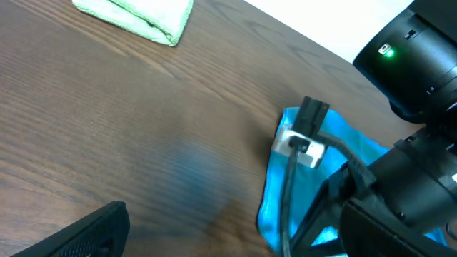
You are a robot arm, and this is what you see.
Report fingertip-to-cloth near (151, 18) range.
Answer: It measures 0.291 m.
